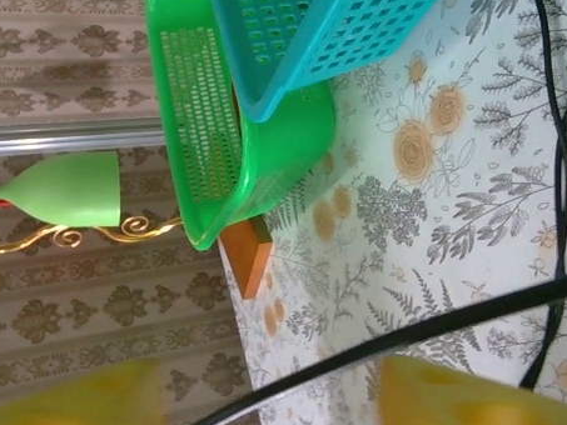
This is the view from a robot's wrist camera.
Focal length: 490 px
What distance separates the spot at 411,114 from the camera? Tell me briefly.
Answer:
Looks like 33.4 centimetres.
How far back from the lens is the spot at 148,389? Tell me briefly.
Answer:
About 8.5 centimetres from the camera.
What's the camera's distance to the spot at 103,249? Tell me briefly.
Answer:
82.2 centimetres.
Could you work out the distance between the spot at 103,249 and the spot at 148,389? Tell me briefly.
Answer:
Around 79.0 centimetres, point to point.
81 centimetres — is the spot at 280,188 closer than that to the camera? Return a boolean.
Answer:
True
